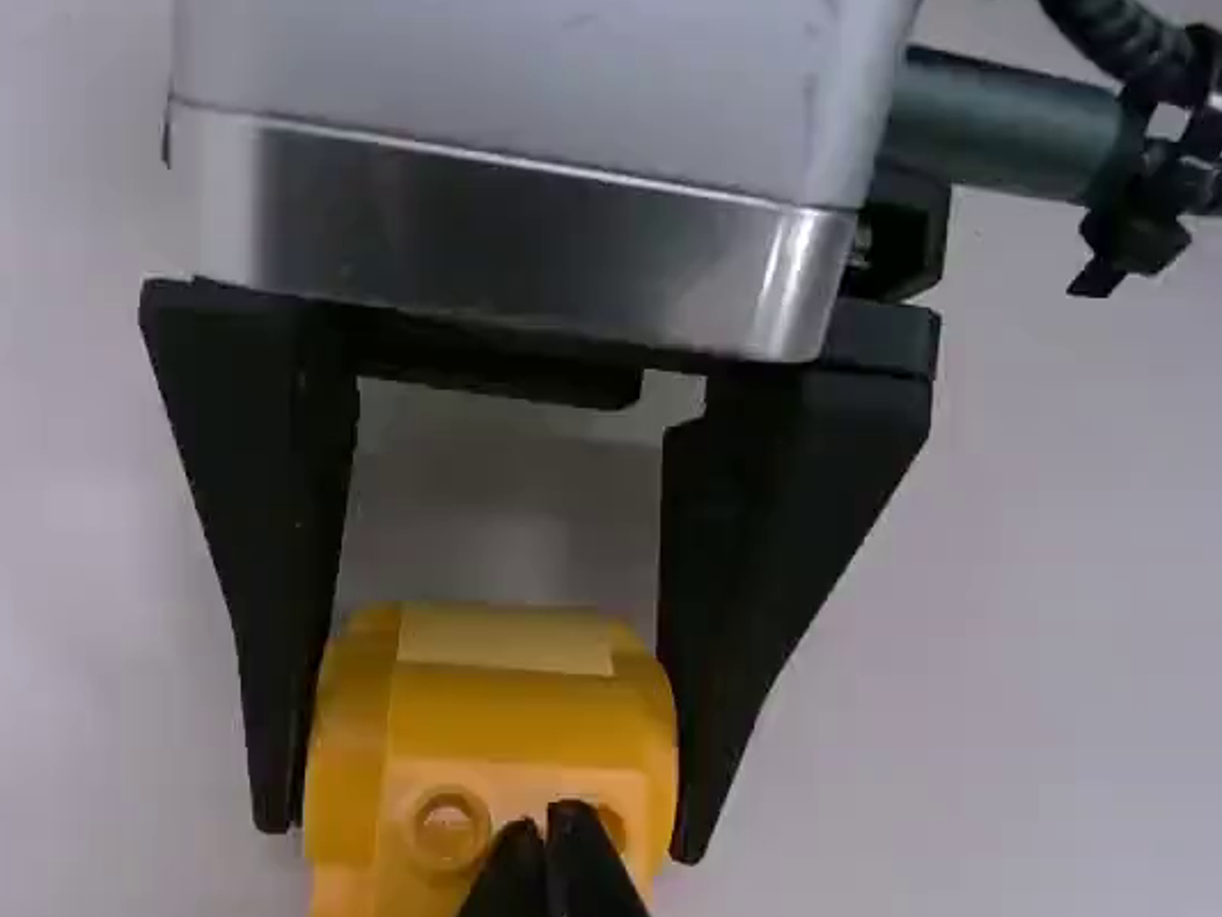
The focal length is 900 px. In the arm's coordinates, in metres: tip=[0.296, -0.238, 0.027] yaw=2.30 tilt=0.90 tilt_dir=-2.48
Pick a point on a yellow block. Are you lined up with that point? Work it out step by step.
Yellow block: pixel (461, 716)
Where the gripper would land, going straight down: (515, 896)
Gap right in the image: about -0.010 m
Gap up in the image: about 0.019 m
Image right, in the arm's axes = (cos(yaw), sin(yaw)) = (cos(2.30), sin(2.30)) = (-0.666, 0.746)
Image up, in the arm's axes = (-sin(yaw), cos(yaw)) = (-0.746, -0.666)
Move = gap right * image right + gap up * image up = -0.010 * (-0.666, 0.746) + 0.019 * (-0.746, -0.666) = (-0.008, -0.020) m
Target = tip + move = (0.296, -0.238) + (-0.008, -0.020) = (0.288, -0.258) m
Length of the move = sqrt((-0.008)^2 + (-0.020)^2) = 0.022 m
Lined up (within 0.02 m)? 0.022 >= 0.02, so no
